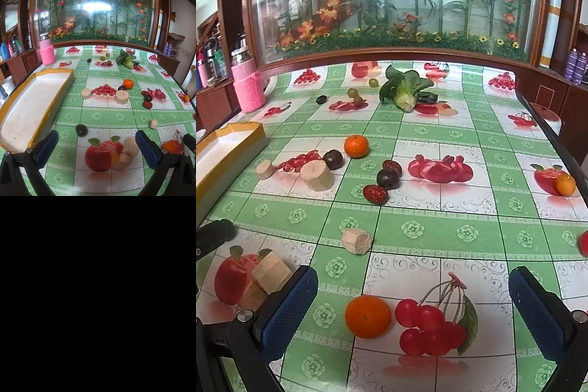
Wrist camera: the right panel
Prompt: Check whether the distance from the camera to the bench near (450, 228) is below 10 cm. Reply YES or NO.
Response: NO

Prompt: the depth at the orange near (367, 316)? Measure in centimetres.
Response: 14.5 cm

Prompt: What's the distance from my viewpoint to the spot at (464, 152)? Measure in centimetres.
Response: 32.7 cm

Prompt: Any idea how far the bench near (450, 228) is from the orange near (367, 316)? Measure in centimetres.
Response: 12.9 cm

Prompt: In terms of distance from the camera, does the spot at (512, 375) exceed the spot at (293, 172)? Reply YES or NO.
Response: NO

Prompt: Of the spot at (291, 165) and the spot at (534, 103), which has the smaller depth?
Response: the spot at (291, 165)

